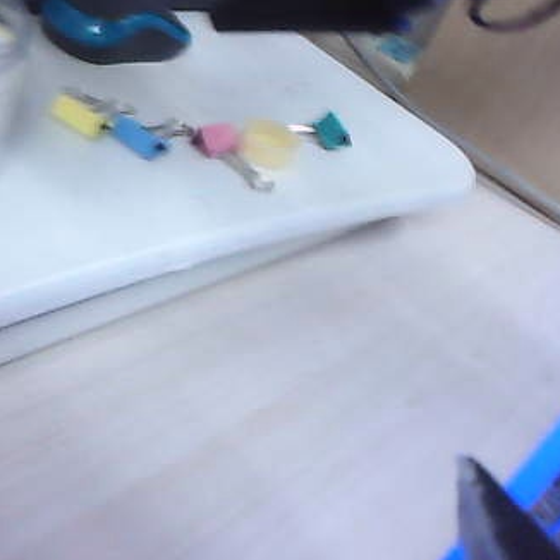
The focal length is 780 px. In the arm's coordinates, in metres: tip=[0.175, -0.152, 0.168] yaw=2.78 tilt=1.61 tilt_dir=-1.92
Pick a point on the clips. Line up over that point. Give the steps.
Clips: pixel (78, 117)
Going straight down, the gripper lands: below the image
Gap right in the image ≈ -0.065 m
Gap up in the image ≈ 0.278 m
Image right, in the arm's axes = (cos(yaw), sin(yaw)) = (cos(2.78), sin(2.78)) = (-0.935, 0.354)
Image up, in the arm's axes = (-sin(yaw), cos(yaw)) = (-0.354, -0.935)
Move = gap right * image right + gap up * image up = -0.065 * (-0.935, 0.354) + 0.278 * (-0.354, -0.935) = (-0.038, -0.283) m
Target = tip + move = (0.175, -0.152) + (-0.038, -0.283) = (0.137, -0.435) m
Length of the move = sqrt((-0.038)^2 + (-0.283)^2) = 0.286 m
Lined up already (within 0.02 m)? 0.286 >= 0.02, so no
